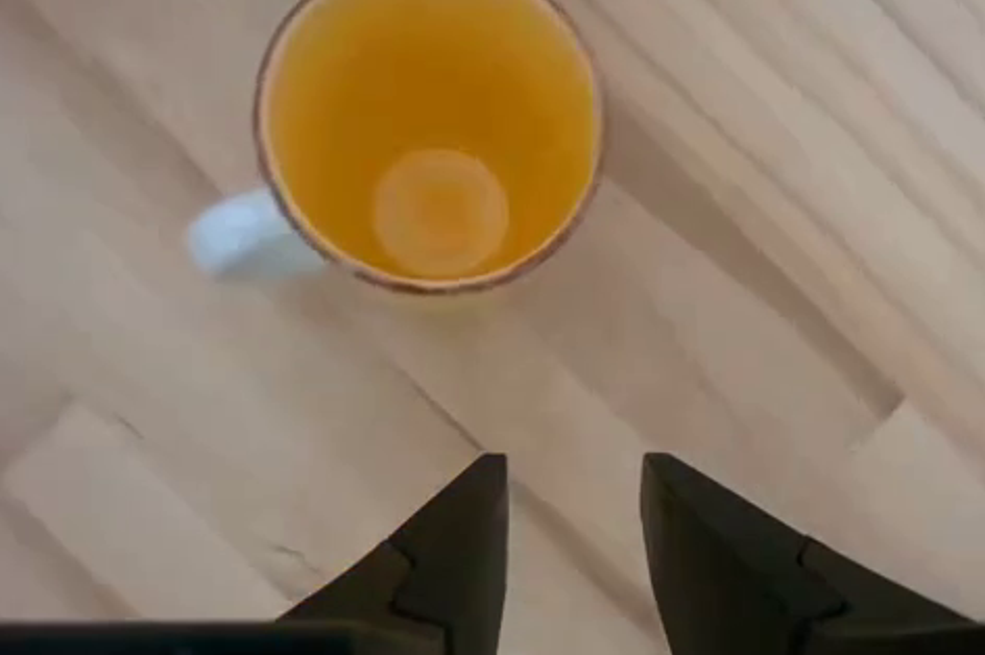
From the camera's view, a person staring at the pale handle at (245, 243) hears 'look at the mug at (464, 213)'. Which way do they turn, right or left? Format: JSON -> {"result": "right"}
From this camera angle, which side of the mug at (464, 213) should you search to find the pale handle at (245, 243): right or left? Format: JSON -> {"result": "left"}
